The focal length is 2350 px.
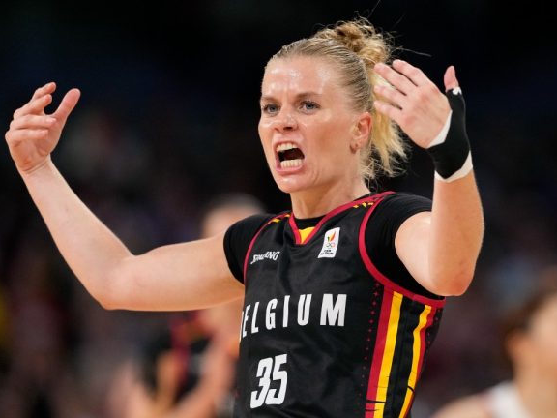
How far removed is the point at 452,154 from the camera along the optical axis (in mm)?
5583

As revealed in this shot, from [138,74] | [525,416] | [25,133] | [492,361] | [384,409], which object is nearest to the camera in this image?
[384,409]

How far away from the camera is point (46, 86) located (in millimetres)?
7687

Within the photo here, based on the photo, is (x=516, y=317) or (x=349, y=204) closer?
(x=349, y=204)

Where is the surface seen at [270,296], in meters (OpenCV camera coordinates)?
(-0.02, 0.25, 6.85)

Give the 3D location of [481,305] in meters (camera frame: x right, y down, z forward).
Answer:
(1.66, 0.79, 19.35)

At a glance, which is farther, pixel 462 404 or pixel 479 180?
pixel 479 180

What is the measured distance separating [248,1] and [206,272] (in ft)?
51.6

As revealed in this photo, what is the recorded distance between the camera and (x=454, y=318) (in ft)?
63.0

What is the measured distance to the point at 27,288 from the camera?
1834 centimetres

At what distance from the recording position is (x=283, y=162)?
696 centimetres

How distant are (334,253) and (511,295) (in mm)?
12824

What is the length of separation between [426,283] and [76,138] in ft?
47.3

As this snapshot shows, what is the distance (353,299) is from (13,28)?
15.2 metres

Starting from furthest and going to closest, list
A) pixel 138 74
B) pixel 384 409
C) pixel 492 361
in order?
pixel 138 74 → pixel 492 361 → pixel 384 409

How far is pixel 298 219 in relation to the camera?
7.25 meters

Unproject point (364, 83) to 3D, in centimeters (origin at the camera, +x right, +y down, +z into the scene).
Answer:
(26, -38, 722)

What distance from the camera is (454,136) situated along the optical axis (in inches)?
221

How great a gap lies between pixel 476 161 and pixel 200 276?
1442 cm

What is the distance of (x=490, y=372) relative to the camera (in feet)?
60.5

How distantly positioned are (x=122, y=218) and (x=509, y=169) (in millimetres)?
4261

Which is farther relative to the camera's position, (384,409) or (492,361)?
(492,361)

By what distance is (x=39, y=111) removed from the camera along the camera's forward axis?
778 cm
